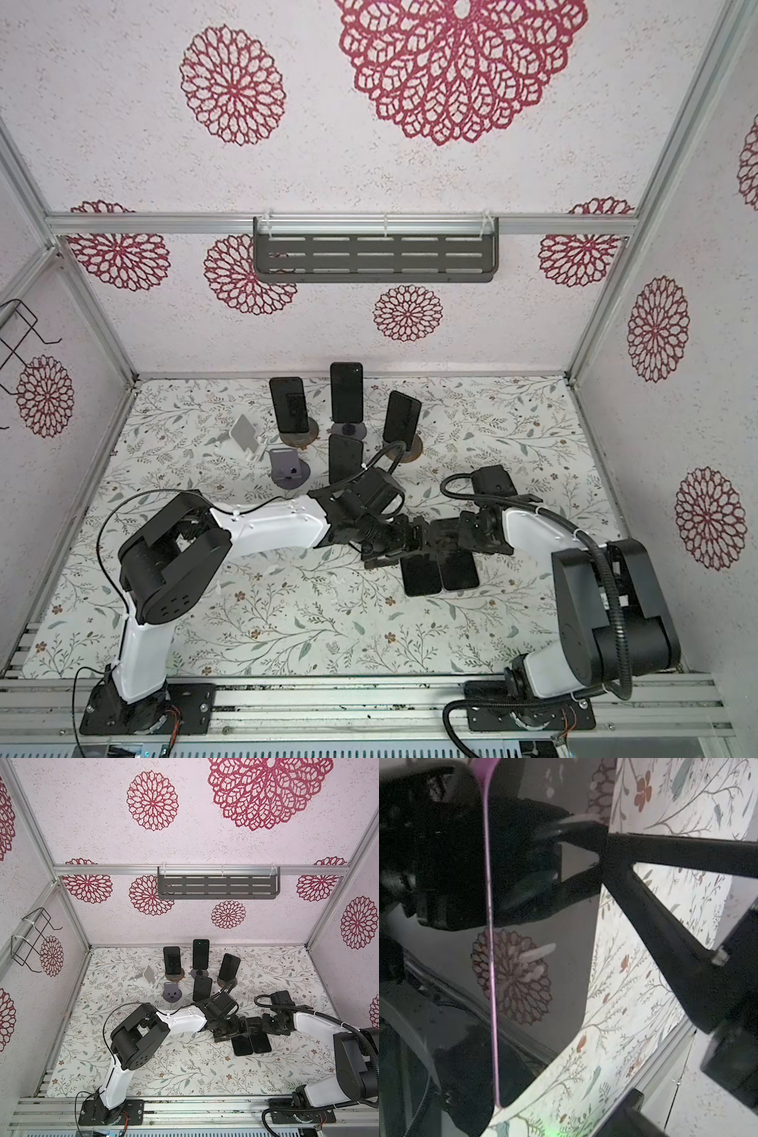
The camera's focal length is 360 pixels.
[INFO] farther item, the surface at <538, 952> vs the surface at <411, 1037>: surface at <538, 952>
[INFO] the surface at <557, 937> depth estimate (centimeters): 16
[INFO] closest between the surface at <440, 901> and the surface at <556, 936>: surface at <440, 901>
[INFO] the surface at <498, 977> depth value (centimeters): 13
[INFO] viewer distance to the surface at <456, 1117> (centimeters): 14
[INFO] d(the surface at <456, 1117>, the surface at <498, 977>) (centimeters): 6
